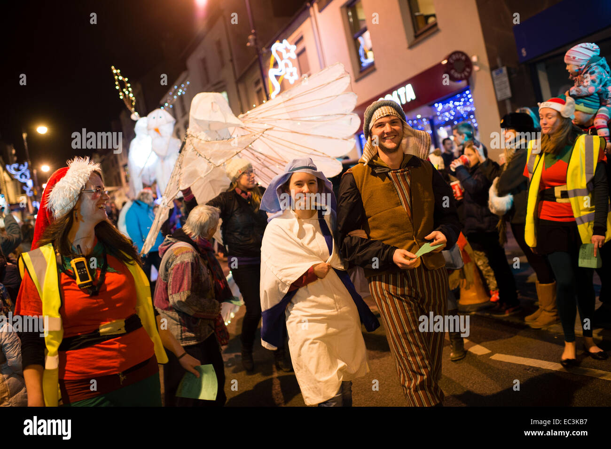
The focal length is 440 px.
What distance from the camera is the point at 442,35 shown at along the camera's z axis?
1099 centimetres

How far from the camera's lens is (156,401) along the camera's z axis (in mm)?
2518

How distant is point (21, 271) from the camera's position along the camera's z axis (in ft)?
7.25

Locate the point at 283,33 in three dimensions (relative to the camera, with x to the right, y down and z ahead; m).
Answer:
(-0.94, -8.20, 18.97)

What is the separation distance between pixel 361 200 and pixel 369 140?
42 cm

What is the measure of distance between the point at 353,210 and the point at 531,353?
2.47 meters

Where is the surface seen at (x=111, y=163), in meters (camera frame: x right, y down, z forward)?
(-23.95, -7.49, 54.50)

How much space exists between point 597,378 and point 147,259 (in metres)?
6.40

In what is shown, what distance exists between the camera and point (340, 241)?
9.42 ft

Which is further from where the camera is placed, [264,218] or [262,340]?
[264,218]

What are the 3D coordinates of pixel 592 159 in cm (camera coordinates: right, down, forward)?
(232, -53, 357)

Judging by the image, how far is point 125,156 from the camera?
47094 mm

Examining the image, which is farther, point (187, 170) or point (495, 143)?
point (495, 143)

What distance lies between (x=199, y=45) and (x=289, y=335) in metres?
29.9

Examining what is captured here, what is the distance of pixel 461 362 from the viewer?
13.6 ft

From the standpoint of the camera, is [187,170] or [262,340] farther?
[187,170]

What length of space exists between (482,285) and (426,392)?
11.5ft

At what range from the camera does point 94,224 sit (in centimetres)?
244

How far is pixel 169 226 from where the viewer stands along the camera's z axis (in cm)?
765

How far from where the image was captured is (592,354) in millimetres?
3648

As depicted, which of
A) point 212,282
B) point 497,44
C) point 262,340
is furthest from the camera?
point 497,44

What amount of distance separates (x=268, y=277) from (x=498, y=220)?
358 centimetres

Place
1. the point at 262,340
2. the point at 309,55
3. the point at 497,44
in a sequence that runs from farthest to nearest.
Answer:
the point at 309,55
the point at 497,44
the point at 262,340
